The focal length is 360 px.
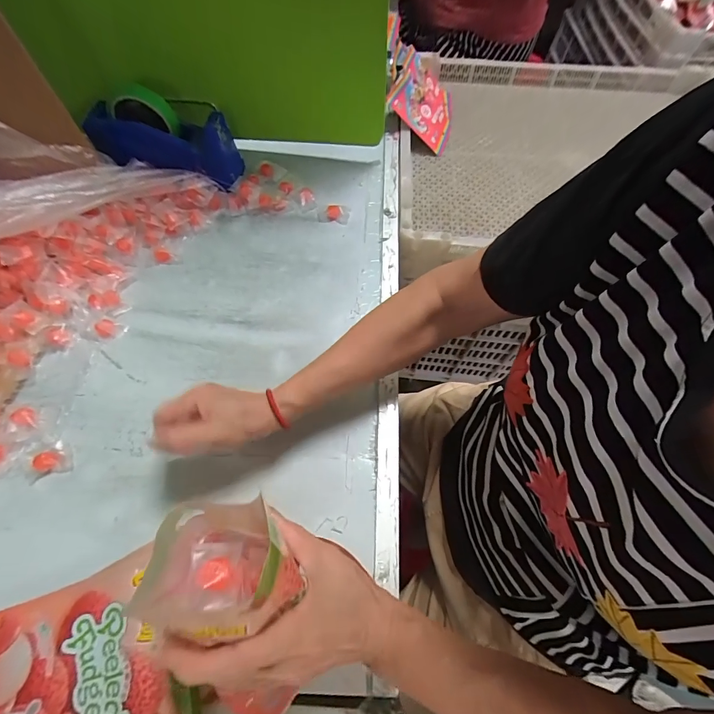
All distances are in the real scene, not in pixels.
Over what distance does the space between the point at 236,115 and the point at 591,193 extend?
0.675 meters

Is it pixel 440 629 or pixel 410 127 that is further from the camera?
pixel 410 127

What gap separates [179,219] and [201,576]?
512 mm

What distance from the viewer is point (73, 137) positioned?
1.612 feet

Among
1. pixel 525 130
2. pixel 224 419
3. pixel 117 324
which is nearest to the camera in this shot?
pixel 224 419

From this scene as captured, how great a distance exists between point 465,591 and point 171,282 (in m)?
0.579

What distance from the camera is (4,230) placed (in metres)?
0.394

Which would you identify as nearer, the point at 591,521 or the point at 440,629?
the point at 591,521

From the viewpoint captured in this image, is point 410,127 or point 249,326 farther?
point 410,127

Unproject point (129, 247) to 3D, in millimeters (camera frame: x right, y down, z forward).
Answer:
(-337, -162, 533)

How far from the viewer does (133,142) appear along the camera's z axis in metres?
0.539

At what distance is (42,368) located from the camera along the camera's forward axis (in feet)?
1.500

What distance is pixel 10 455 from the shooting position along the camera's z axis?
0.412 m

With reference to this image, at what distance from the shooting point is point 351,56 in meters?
0.582

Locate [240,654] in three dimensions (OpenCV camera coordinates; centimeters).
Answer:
(-6.7, 17.0, 20.5)

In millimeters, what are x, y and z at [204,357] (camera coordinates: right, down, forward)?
(-200, 1, 472)

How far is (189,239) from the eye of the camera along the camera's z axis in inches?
22.28

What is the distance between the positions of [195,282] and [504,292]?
1.407 feet

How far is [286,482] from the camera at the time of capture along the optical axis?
1.307 feet

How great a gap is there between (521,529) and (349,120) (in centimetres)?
95.3

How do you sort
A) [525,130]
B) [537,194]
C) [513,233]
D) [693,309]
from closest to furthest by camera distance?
[693,309] → [513,233] → [537,194] → [525,130]

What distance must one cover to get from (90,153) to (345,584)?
0.623 metres

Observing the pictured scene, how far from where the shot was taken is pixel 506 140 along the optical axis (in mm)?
758
